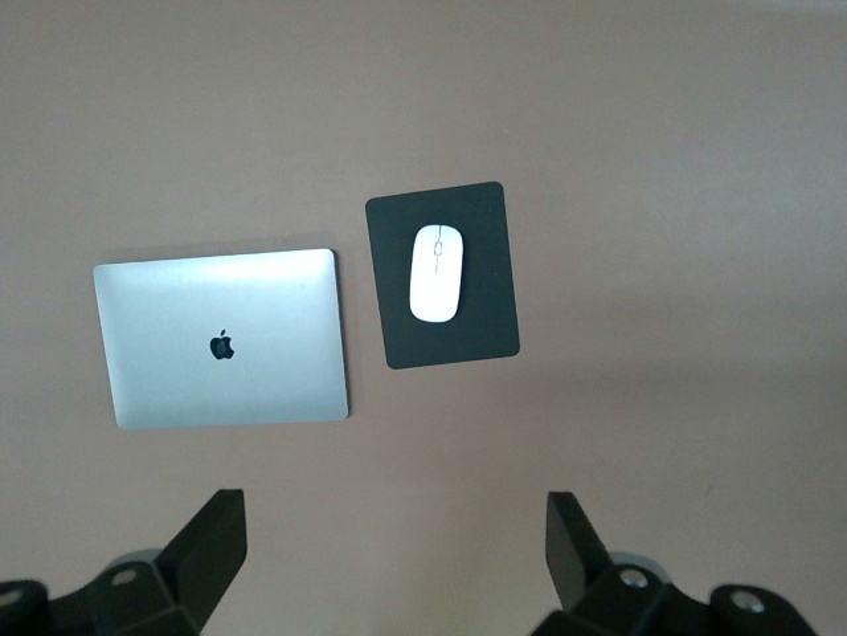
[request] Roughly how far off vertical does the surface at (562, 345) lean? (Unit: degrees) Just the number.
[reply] 90
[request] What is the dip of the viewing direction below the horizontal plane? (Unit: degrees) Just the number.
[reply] 82
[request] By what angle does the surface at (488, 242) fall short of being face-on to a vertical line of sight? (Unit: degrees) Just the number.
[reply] 0
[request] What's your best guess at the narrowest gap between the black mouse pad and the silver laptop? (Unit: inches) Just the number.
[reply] 1.7
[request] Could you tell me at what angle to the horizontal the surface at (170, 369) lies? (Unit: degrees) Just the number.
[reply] 1
